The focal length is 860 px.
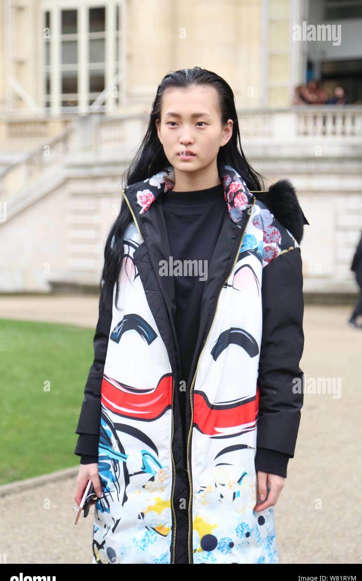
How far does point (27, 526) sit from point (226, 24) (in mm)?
19232

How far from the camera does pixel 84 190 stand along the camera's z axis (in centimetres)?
1974

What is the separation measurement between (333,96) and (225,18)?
12.7ft

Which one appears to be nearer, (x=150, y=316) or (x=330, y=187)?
(x=150, y=316)

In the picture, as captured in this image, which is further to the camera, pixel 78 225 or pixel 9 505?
pixel 78 225

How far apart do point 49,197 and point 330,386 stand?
41.2 ft

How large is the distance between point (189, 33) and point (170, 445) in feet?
69.5

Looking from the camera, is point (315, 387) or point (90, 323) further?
point (90, 323)

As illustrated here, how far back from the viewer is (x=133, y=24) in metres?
22.6

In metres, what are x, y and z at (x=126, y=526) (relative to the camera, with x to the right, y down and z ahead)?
(-0.16, 0.71, 2.61)

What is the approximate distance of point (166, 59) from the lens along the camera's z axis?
22.5m

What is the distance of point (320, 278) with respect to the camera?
18.1m

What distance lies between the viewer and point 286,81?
70.7 feet

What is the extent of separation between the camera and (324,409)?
793 cm

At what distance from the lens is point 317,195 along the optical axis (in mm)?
17960

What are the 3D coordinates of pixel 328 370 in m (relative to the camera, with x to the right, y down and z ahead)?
(1.67, 0.91, 9.80)

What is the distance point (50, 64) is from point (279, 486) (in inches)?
922

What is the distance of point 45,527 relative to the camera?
4.69 m

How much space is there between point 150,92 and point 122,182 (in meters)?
19.8

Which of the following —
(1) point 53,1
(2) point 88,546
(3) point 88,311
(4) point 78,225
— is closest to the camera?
(2) point 88,546

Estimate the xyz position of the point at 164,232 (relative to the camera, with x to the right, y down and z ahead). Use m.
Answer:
(-0.05, -0.18, 2.70)

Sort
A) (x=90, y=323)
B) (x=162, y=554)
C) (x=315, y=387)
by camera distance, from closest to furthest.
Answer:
(x=162, y=554) < (x=315, y=387) < (x=90, y=323)

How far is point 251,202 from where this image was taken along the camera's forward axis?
2712 mm
